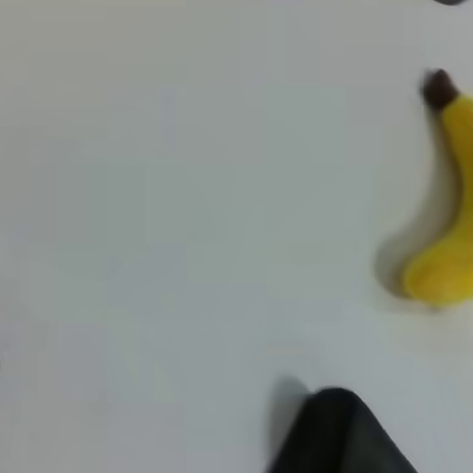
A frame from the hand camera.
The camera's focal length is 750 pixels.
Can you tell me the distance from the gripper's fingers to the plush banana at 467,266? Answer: 38.4 centimeters
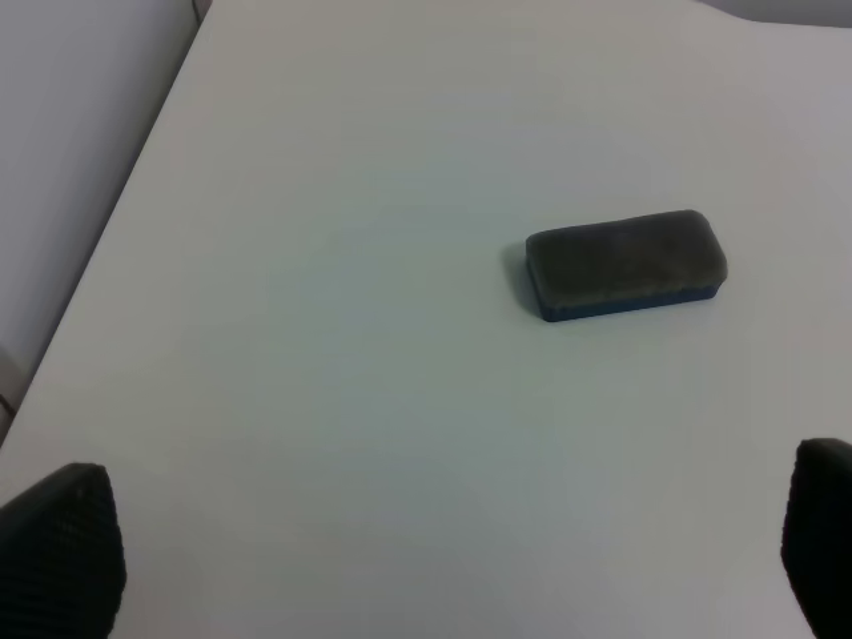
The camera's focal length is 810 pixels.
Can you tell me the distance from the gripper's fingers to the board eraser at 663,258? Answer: 39.2 centimeters
